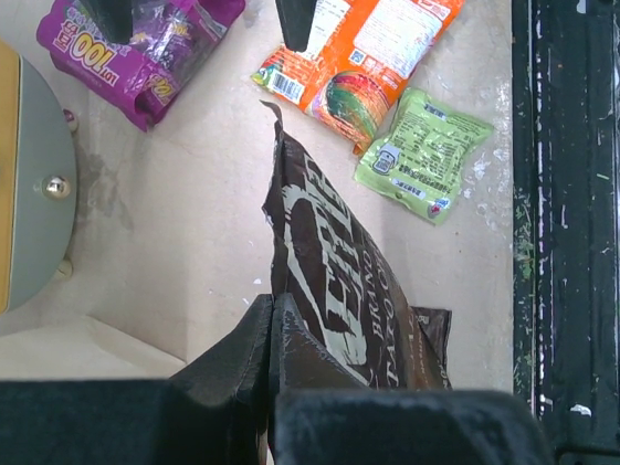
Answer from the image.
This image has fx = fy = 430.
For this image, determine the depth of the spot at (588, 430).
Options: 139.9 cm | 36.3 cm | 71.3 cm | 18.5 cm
36.3 cm

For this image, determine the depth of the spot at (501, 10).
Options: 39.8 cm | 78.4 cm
39.8 cm

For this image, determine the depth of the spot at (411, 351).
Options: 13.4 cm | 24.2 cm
24.2 cm

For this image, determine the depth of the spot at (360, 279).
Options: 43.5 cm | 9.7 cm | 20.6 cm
20.6 cm

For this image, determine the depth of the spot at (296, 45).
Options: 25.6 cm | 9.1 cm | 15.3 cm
15.3 cm

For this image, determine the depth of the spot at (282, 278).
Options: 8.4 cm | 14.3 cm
14.3 cm

